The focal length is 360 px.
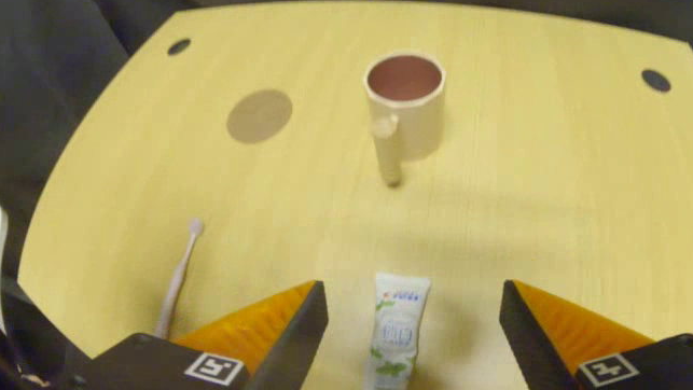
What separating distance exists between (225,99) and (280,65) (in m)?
0.100

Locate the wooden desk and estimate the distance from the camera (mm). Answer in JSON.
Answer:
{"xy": [583, 196], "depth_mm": 280}

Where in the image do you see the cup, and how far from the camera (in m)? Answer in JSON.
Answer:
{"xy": [404, 105], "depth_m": 0.268}

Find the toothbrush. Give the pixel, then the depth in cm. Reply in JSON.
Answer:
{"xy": [177, 275], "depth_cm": 33.3}

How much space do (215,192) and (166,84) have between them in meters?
0.312

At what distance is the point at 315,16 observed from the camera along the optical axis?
1.841ft

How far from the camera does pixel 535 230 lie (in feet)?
0.914

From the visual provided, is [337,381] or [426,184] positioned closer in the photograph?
[337,381]

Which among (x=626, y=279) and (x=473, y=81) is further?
(x=473, y=81)

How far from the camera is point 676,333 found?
18.7cm

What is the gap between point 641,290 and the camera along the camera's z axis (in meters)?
0.220

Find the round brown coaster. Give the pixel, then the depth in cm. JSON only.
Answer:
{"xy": [260, 115], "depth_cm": 43.8}

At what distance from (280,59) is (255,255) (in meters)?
0.341

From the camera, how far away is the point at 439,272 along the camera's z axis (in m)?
0.284

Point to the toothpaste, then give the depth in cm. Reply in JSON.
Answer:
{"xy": [396, 347], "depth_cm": 24.8}

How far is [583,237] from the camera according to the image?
10.29 inches

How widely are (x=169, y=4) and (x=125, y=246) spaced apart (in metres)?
0.723

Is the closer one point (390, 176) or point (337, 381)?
point (337, 381)

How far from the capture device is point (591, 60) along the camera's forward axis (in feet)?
1.227

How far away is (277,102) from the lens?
445 millimetres

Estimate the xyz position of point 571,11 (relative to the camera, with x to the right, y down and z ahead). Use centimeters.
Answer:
(37.4, -35.3, 43.7)

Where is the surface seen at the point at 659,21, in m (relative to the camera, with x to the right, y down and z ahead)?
(0.531, -0.336, 0.361)
